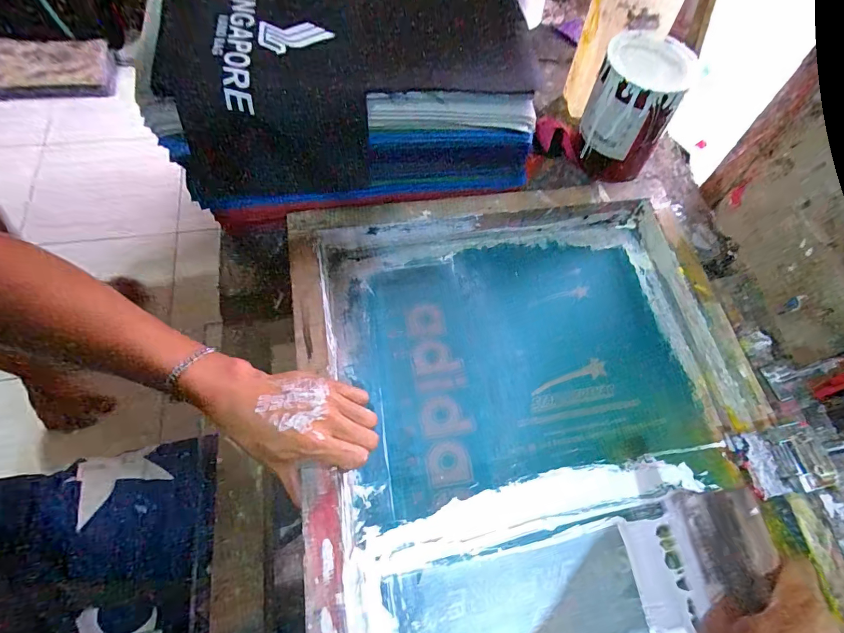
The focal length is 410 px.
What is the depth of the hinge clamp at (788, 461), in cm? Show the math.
Edges: (742, 468), (826, 449)
Actual span ≈ 8.4 cm
Apparent span = √((826 - 742)² + (468 - 449)²) = 86 px
Depth = focal length × actual span / apparent span = 410 × 8.4 / 86 = 40.0 cm
